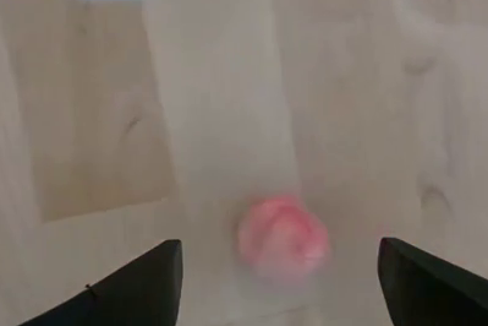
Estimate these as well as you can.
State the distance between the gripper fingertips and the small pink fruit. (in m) Distance from the claw tips to the small pink fruit is estimated at 0.025 meters.
